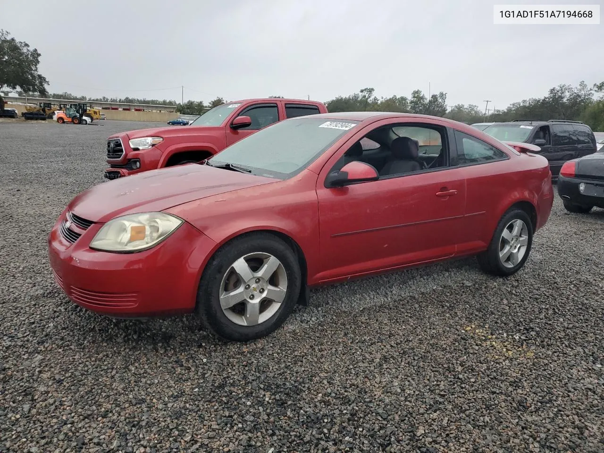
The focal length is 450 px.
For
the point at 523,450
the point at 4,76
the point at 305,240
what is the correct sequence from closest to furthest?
the point at 523,450
the point at 305,240
the point at 4,76

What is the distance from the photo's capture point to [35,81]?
178 ft

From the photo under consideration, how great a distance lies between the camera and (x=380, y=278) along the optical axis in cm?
427

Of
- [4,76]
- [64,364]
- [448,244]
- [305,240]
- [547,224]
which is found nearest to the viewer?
[64,364]

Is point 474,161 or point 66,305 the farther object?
point 474,161

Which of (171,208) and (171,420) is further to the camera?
(171,208)

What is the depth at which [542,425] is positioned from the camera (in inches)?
88.6

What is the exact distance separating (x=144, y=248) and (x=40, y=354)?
0.94 metres

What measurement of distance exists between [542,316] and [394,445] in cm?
204

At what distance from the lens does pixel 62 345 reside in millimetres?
2840

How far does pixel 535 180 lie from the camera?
4.43 m

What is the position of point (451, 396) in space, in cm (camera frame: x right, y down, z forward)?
(83, 94, 247)

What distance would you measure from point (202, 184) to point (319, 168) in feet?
2.77

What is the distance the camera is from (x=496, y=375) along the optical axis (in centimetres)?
268

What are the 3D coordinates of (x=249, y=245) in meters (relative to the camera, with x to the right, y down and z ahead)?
(-0.33, 0.12, 2.85)

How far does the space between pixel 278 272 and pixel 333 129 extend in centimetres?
135

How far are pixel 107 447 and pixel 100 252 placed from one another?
3.63ft

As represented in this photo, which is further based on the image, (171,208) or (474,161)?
(474,161)

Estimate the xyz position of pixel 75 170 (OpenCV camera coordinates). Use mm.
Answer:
(-5451, -1344, 10750)

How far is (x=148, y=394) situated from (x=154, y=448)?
414 mm

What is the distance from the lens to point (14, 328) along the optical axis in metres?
3.02

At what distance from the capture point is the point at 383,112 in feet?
13.4

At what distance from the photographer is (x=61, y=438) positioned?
6.76 feet
